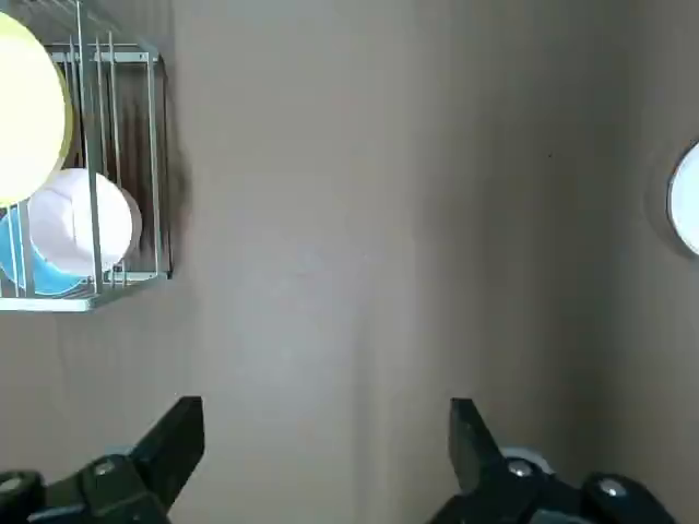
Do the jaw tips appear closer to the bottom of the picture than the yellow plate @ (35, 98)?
Yes.

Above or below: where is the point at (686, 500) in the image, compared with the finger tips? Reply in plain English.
The point at (686, 500) appears below the finger tips in the image.

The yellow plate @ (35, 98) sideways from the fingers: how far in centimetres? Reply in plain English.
Maybe 29.7 centimetres left.

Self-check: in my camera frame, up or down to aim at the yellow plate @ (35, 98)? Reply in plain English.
Looks like up.

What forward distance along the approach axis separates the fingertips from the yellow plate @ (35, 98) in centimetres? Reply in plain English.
About 26.3 centimetres.

